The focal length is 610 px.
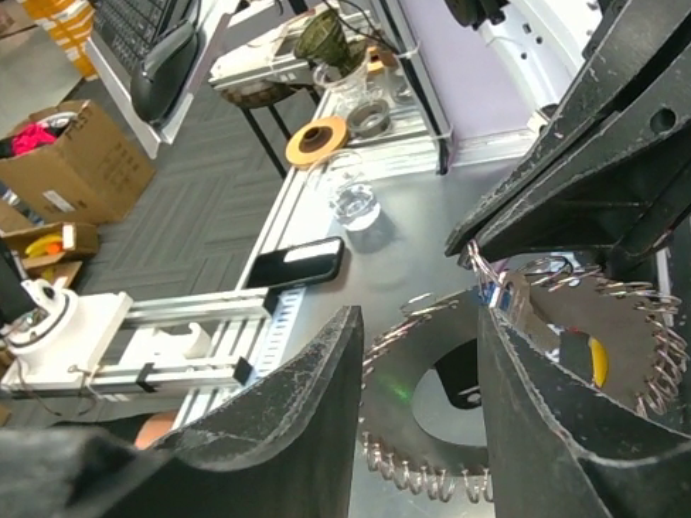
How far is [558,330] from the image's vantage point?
0.207m

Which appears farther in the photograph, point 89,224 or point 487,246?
point 89,224

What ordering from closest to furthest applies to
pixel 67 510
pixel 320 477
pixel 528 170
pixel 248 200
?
pixel 67 510 → pixel 320 477 → pixel 528 170 → pixel 248 200

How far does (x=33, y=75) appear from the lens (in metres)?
4.459

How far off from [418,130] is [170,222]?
78.75 inches

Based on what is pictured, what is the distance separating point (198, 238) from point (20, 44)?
11.473 feet

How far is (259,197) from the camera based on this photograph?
262.1 centimetres

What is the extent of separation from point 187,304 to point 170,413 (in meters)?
0.154

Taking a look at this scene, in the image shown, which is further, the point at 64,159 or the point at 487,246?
the point at 64,159

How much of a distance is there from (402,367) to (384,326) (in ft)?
1.779

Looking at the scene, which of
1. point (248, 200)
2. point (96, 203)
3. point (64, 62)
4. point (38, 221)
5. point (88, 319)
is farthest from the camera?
point (64, 62)

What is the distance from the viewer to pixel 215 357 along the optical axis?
0.850 meters

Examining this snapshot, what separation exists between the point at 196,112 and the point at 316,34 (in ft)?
8.570

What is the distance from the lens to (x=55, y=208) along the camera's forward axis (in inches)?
119.19

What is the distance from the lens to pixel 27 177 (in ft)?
9.582

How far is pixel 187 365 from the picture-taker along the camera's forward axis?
2.718 feet

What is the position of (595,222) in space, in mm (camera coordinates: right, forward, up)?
(99, 231, 14)

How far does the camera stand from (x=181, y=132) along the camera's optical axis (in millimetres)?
3389

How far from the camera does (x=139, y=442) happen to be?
2.866 feet

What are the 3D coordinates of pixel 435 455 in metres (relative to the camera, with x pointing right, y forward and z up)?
(0.032, 0.213, -0.069)

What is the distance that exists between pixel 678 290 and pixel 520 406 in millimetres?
612

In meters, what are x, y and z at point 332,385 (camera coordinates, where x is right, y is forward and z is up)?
(-0.002, 0.099, -0.020)

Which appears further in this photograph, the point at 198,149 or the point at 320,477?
the point at 198,149
